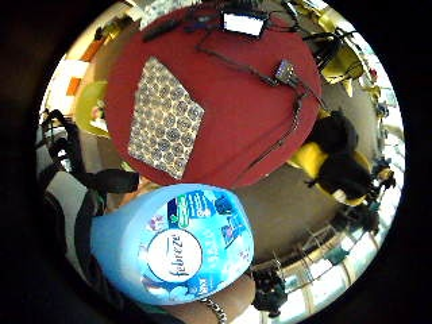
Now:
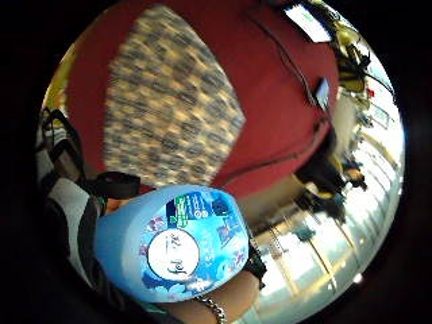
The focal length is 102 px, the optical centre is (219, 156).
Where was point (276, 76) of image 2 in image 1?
[224, 78]
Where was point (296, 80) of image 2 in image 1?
[244, 73]
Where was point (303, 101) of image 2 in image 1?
[262, 87]
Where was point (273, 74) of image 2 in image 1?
[221, 78]
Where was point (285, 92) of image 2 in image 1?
[237, 86]
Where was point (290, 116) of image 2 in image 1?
[252, 103]
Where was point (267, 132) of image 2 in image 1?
[230, 121]
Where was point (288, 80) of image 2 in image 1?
[237, 76]
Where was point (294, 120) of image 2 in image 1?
[259, 105]
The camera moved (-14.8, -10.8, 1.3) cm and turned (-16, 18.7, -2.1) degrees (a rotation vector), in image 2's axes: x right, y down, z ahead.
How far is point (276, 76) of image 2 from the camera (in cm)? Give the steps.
Same point in image 1: (224, 78)
Lens distortion: too large to triangulate
Depth ~ 14.4 cm
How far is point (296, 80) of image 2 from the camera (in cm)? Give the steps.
Same point in image 1: (244, 73)
Lens distortion: too large to triangulate
Depth ~ 15.0 cm
